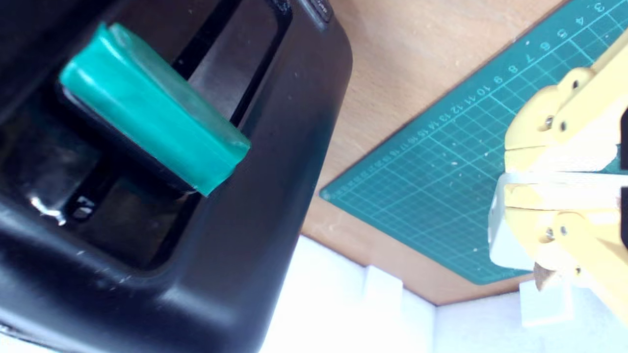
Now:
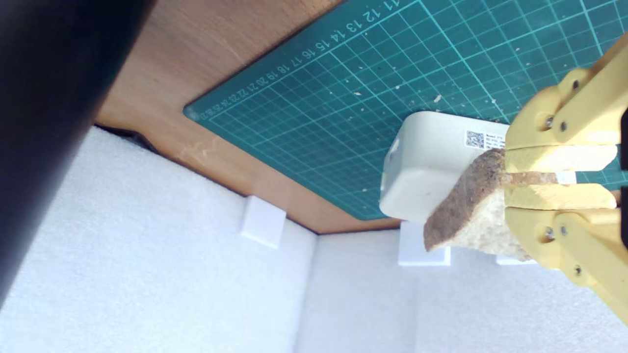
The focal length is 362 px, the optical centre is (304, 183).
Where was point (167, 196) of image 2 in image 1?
[303, 265]
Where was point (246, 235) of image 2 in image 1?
[367, 303]
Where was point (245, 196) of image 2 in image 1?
[364, 266]
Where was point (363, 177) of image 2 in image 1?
[471, 236]
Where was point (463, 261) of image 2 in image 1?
[586, 313]
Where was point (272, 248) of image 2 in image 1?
[393, 315]
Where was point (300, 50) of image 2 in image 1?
[407, 138]
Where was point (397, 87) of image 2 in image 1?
[486, 154]
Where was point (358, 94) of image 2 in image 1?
[455, 163]
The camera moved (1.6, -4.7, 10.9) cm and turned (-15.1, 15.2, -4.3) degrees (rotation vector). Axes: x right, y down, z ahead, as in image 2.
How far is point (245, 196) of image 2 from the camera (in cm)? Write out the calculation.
In image 1: (364, 266)
Lens distortion: small
Without the rotation = (364, 266) rotated by (15.1, -15.2, 4.3) degrees = (264, 169)
Parallax in y = 169 − 196 = -27 px
Pixels from centre = 169 − 183 = -14 px
Depth = (focal length × move down − pixels from centre × move ahead) ÷ parallax = (362 × (-4.7) − (-14) × 10.9) ÷ (-27) = (-1701.4 − (-152.6)) ÷ (-27) = -1548.8 ÷ (-27) = 57.4 cm
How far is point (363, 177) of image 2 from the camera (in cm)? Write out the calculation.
In image 1: (471, 236)
Lens distortion: small
Without the rotation = (471, 236) rotated by (15.1, -15.2, 4.3) degrees = (363, 147)
Parallax in y = 147 − 177 = -30 px
Pixels from centre = 147 − 183 = -36 px
Depth = (focal length × move down − pixels from centre × move ahead) ÷ parallax = (362 × (-4.7) − (-36) × 10.9) ÷ (-30) = (-1701.4 − (-392.4)) ÷ (-30) = -1309 ÷ (-30) = 43.6 cm
